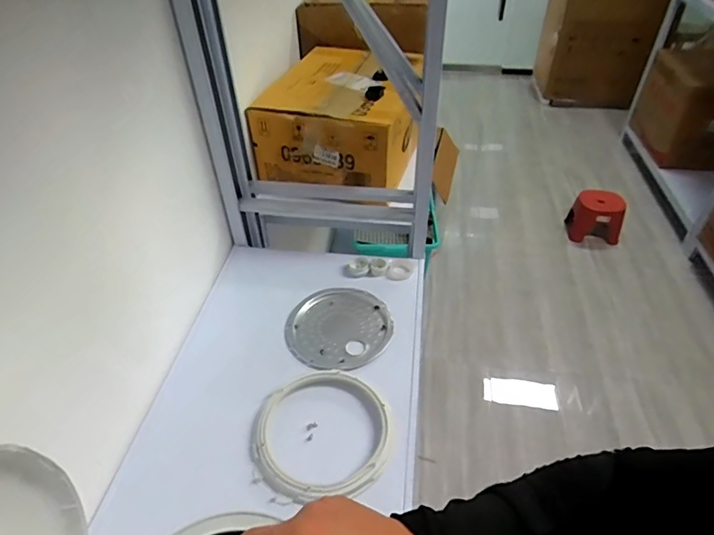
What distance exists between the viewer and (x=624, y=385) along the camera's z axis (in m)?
1.85

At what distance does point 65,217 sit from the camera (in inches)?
28.60

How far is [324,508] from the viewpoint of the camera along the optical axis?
1.111ft

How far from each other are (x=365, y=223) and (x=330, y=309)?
0.769 feet

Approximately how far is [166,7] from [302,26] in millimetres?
900

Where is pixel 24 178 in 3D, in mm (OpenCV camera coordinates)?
(-486, -129, 689)

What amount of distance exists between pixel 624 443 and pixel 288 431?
5.219 ft

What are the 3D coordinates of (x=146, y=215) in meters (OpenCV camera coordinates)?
(-0.356, -0.089, 0.796)

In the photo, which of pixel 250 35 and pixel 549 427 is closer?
pixel 250 35

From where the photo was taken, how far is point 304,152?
107.6 cm

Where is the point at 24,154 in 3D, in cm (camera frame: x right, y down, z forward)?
(-48.3, -16.5, 68.5)

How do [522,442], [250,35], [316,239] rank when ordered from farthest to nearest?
[316,239] > [522,442] > [250,35]

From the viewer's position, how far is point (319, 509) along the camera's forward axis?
1.102 feet

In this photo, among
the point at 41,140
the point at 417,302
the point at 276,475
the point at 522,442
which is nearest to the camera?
the point at 276,475

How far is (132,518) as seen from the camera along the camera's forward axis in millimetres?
704

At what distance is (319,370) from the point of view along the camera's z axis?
76.7 centimetres

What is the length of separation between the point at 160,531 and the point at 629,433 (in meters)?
1.73

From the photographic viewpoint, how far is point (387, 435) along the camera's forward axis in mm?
667

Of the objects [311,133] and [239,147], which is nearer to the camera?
[239,147]

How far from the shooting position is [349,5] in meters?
0.69

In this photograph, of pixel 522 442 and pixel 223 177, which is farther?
pixel 522 442

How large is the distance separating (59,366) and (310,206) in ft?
1.79

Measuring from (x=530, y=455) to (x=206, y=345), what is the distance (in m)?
1.27
